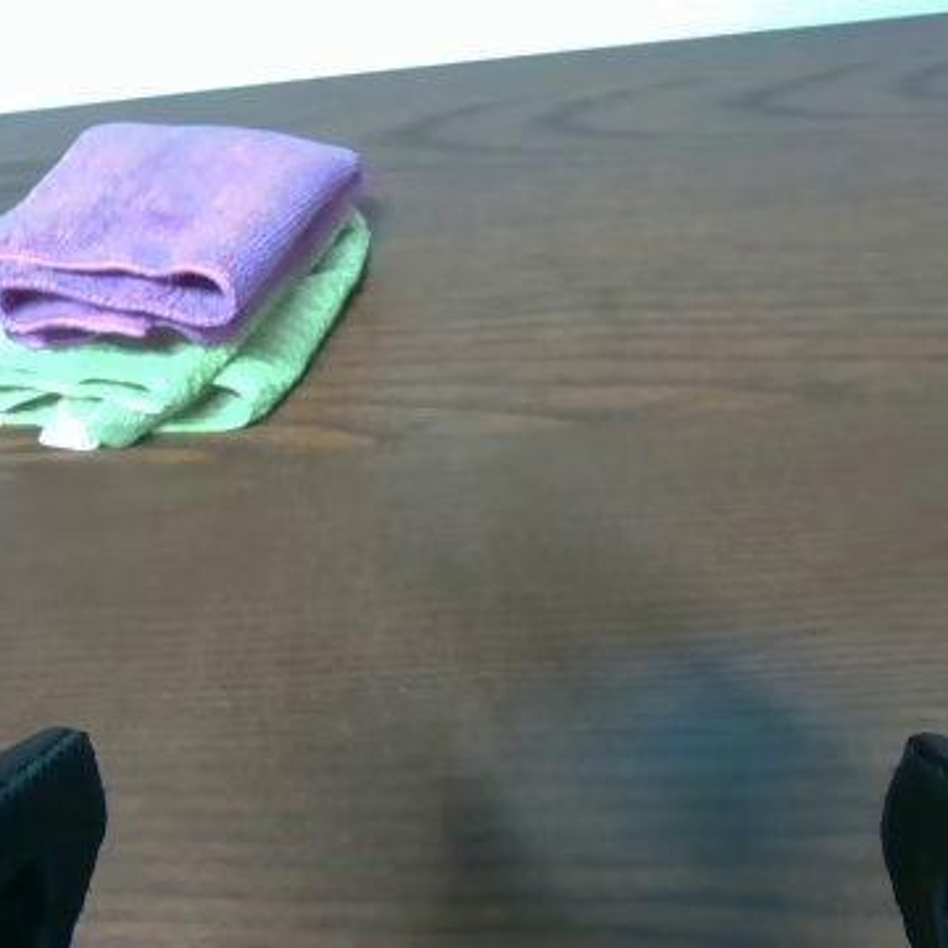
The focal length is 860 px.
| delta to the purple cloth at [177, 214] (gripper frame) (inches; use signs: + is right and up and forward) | (-4.5, 0.8, 10.2) |
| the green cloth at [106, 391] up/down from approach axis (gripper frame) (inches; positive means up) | -1.5 |
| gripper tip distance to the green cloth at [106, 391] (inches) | 10.6 |
